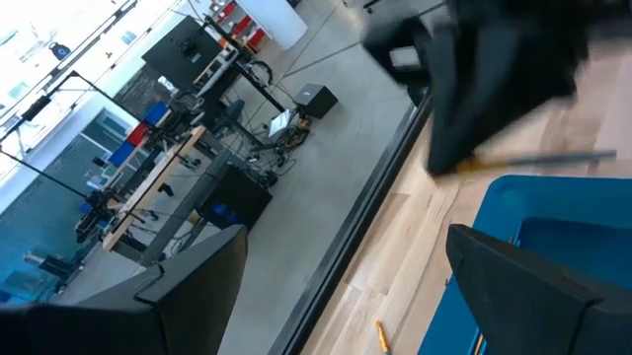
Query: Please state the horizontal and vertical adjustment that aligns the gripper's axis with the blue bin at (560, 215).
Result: Right: 24.6 centimetres and down: 9.5 centimetres
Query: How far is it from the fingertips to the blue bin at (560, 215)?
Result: Around 33.7 centimetres
